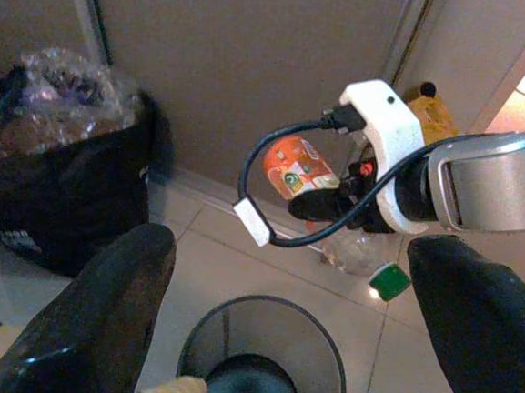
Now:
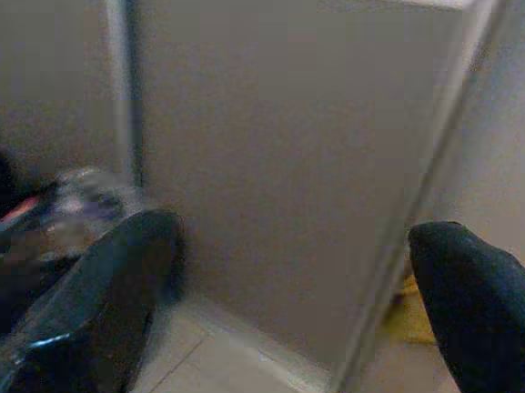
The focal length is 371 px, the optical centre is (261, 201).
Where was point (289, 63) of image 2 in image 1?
out of view
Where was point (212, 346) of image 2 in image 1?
[210, 213]
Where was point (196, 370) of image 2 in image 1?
[200, 235]
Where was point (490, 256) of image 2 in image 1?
on the gripper
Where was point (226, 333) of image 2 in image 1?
[220, 200]
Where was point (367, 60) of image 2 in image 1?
out of view
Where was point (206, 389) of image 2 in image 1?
[212, 249]
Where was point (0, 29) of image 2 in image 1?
out of view
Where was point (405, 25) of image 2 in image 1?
out of view
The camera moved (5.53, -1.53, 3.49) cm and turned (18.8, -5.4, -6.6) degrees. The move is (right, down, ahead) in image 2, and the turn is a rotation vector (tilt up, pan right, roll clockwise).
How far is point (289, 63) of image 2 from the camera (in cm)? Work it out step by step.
Same point in image 1: out of view, so can't triangulate
Depth: about 57.4 cm
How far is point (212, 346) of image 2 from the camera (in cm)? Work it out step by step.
Same point in image 1: (210, 213)
Lens distortion: small
Corrected for the turn = (210, 213) rotated by (-18.8, 5.4, 6.6) degrees = (235, 335)
Shift in x = 235 - 212 = 23 px
Pixels from centre = 235 - 261 = -26 px
Depth = (focal length * move right - pixels from centre * move ahead) / shift = (371 * 5.53 - (-26) * 3.49) / 23 = (2051.63 - (-90.74)) / 23 = 2142.37 / 23 = 93.1 cm
